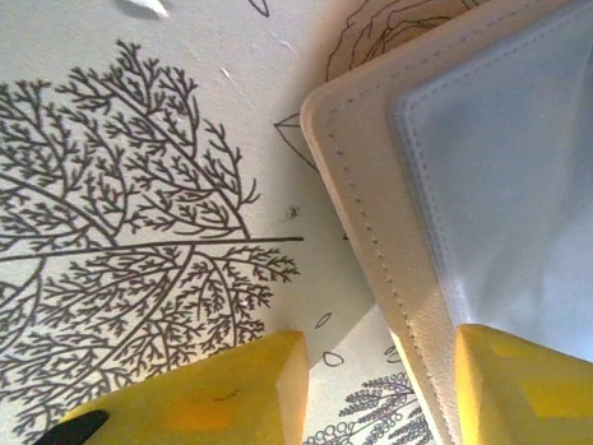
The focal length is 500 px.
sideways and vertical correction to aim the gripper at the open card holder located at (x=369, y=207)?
2 millimeters left; 30 millimeters up
